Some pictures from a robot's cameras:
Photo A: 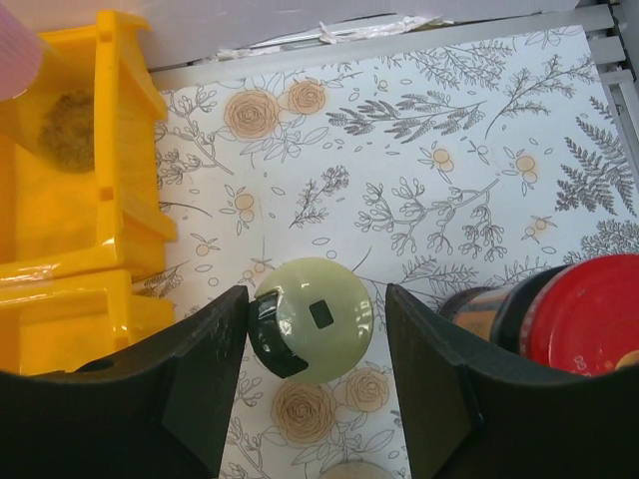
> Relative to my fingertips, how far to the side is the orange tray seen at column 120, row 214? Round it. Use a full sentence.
The sideways correction needed to align the end effector with the orange tray seen at column 120, row 214 is 4 inches left.
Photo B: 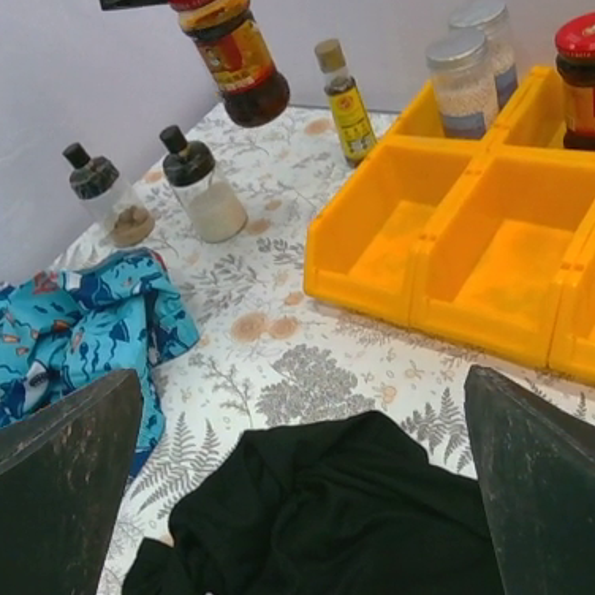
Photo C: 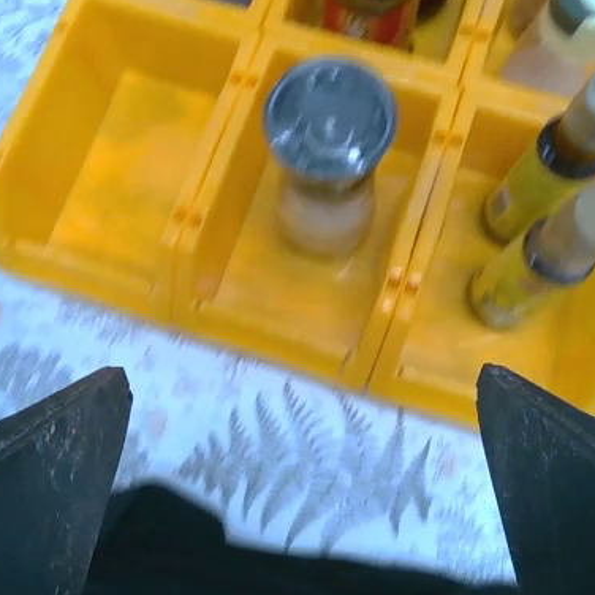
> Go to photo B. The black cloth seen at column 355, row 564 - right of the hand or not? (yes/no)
Yes
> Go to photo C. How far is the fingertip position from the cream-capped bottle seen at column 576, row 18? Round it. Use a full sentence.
From the end effector fingertips to the cream-capped bottle seen at column 576, row 18 it is 11 inches.
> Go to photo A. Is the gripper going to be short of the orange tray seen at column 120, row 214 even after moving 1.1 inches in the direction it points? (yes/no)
Yes
